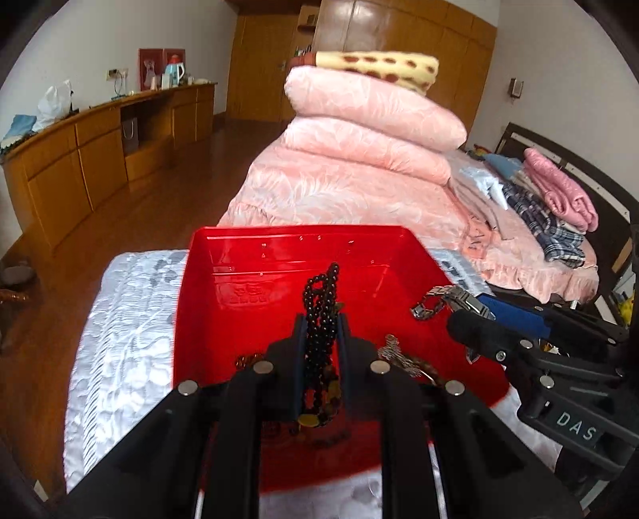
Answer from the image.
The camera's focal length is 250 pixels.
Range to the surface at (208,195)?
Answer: 133.3 centimetres
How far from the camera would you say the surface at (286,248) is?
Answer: 27.1 centimetres
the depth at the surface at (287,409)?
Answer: 6.5 centimetres
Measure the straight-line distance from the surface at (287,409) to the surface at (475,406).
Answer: 5.7 centimetres
